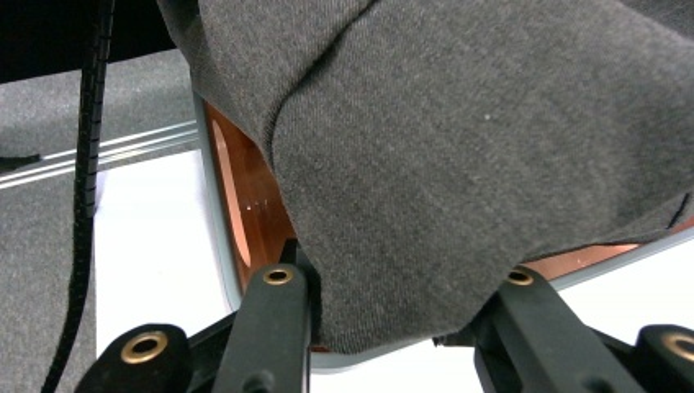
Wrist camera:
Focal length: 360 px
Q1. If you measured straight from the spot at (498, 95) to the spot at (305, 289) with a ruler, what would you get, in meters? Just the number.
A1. 0.052

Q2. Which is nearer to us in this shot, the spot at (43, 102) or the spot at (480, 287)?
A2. spot at (480, 287)

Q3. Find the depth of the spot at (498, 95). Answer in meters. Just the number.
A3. 0.062

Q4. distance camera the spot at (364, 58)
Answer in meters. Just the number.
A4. 0.067

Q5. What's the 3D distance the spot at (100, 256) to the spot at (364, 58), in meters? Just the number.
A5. 0.232

